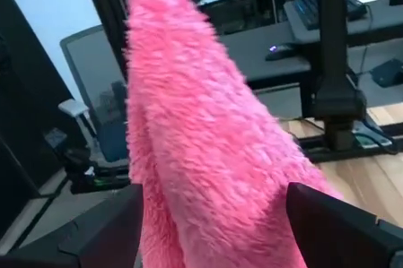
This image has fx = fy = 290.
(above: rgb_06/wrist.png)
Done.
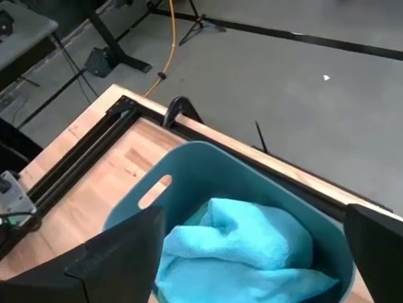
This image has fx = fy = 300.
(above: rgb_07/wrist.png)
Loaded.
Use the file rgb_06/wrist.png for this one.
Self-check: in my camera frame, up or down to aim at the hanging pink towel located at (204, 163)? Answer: up
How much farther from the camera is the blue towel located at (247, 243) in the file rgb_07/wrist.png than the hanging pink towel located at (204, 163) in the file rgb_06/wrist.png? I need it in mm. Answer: 200 millimetres
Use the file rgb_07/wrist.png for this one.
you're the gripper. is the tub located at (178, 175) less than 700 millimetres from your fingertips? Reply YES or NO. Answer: YES
